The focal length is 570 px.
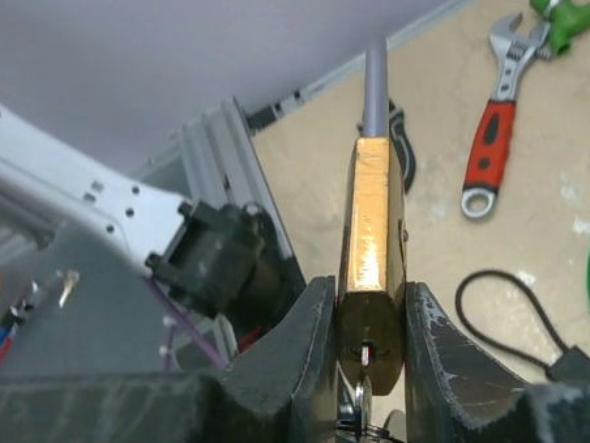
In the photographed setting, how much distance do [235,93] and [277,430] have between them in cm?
72.9

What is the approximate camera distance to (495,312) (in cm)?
46.4

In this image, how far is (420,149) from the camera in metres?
0.58

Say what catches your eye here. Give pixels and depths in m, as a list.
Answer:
- key [357, 379]: 0.131 m
- red-handled wrench [490, 144]: 0.523 m
- brass padlock [371, 214]: 0.125 m

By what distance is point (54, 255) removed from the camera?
0.76 metres

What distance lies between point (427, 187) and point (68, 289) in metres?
0.44

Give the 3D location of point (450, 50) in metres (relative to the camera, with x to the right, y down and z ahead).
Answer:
(0.179, -0.196, 0.625)

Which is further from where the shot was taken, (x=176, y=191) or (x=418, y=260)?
(x=176, y=191)

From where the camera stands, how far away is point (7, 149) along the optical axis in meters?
0.43

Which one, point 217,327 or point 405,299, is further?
point 217,327

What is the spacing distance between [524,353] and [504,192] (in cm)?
15.3

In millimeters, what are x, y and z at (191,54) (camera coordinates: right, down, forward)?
(-120, -198, 687)

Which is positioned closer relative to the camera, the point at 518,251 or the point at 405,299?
the point at 405,299

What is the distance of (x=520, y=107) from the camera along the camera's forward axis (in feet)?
1.79

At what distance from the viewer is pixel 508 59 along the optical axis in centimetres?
56.5

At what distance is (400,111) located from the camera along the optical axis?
0.61 meters

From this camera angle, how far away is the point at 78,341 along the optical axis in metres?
0.66
